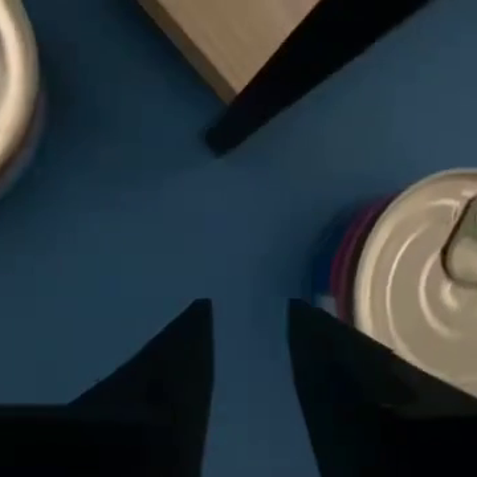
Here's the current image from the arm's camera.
<question>Is the gold-topped tin at pixel x=464, y=281 to the gripper's left or to its right?
1. right
2. left</question>
<answer>1</answer>
<question>Please tell me the depth of the gold-topped tin at pixel x=464, y=281 as seen from the camera.
1. 20.9 cm
2. 14.1 cm</question>
<answer>2</answer>
